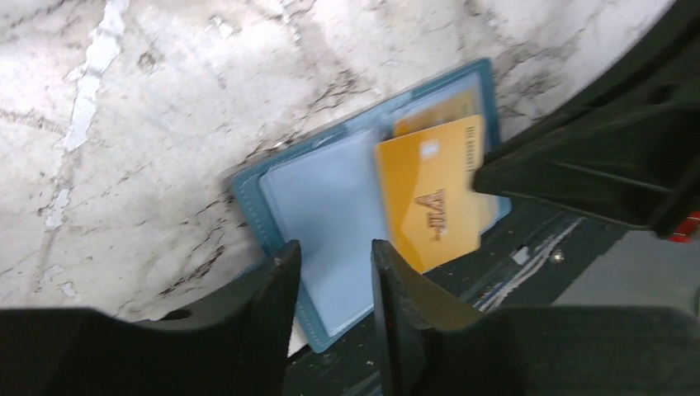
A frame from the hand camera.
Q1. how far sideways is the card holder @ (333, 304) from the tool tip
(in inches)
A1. left: 0.1 inches

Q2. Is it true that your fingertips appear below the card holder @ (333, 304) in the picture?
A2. no

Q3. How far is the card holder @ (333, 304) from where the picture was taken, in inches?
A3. about 7.2 inches

